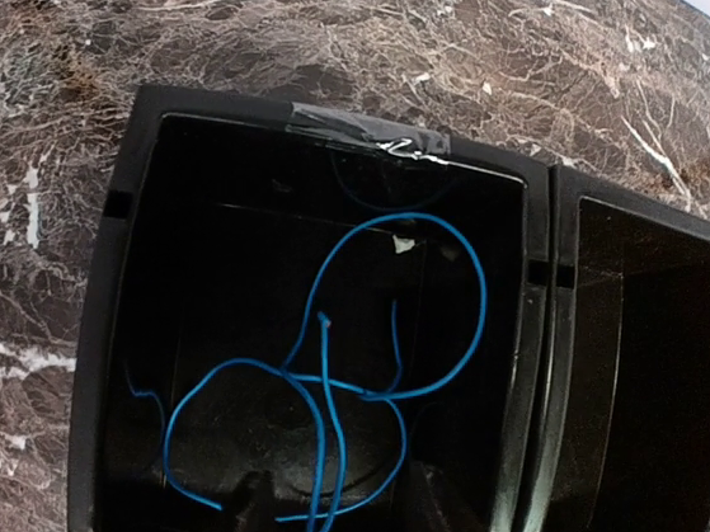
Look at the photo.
the spot at pixel (555, 339) observed depth: 11.3cm.
the black tray at pixel (536, 332) depth value: 11.3cm.
the spot at pixel (203, 1) z-depth: 18.9cm.
distance camera to the spot at pixel (282, 75): 19.1cm.
the spot at pixel (66, 220) distance to camera: 16.3cm.
camera range to the spot at pixel (24, 29): 16.7cm.
nearer of the spot at pixel (607, 324) and the spot at pixel (95, 283): The spot at pixel (95, 283).
dist the spot at pixel (607, 324) to the black tray at pixel (536, 332): 12.9cm.
